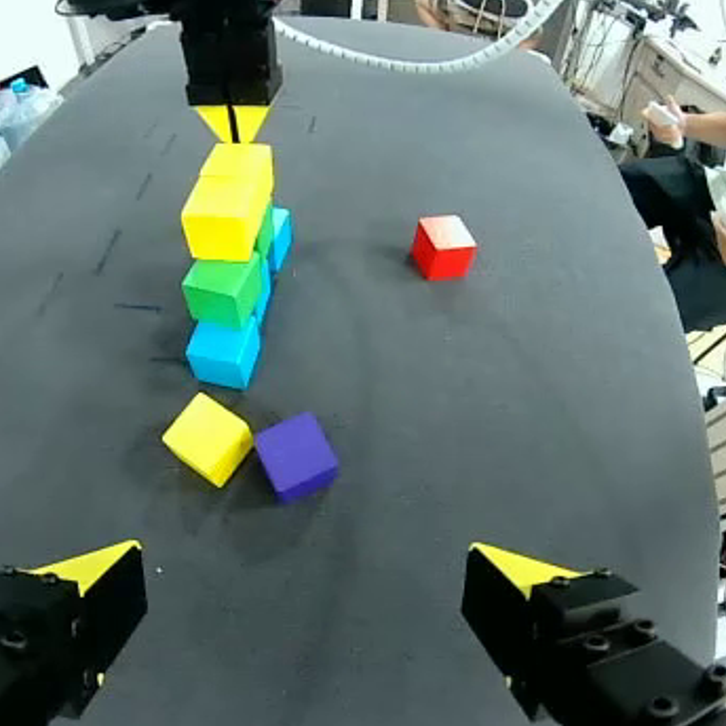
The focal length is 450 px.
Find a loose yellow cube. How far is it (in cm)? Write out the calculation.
Position in the image: (207, 435)
Edge pixels: (188, 468), (230, 412)
Span in pixels = sqrt((230 - 188)**2 + (468 - 412)**2) = 70 px
Physical span ~ 3.3 cm
Distance from the camera = focal length * physical span / span in pixels = 450 * 3.3 / 70 = 21.2 cm
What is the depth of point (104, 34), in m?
2.02
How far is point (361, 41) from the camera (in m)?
0.49
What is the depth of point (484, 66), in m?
0.47
